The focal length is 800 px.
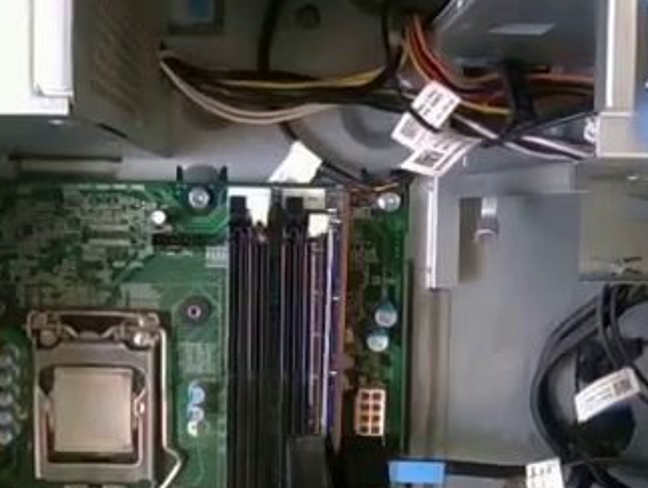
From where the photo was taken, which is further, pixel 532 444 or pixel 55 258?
pixel 532 444

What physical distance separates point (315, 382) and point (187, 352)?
0.051 m

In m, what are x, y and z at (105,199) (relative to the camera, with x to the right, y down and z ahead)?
(-0.084, -0.017, 0.299)

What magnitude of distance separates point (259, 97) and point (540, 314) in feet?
0.473

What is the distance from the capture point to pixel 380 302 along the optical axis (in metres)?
0.307

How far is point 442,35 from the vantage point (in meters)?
0.257

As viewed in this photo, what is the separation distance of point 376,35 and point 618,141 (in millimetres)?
167

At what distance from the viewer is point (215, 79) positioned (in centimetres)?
29.0

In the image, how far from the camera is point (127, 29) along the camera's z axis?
0.221 m

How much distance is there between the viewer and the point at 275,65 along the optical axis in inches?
12.21

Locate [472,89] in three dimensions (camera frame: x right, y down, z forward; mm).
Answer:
(53, -55, 289)

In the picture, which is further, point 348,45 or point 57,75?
point 348,45

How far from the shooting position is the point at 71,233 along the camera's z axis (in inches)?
11.76

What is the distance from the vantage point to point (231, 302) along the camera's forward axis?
0.297 meters

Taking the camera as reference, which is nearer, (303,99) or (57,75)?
(57,75)

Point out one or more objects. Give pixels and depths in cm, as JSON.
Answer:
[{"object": "CPU socket", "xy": [95, 410], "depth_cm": 29.8}]

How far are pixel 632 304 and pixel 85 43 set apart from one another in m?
0.235

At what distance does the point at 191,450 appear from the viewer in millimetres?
306
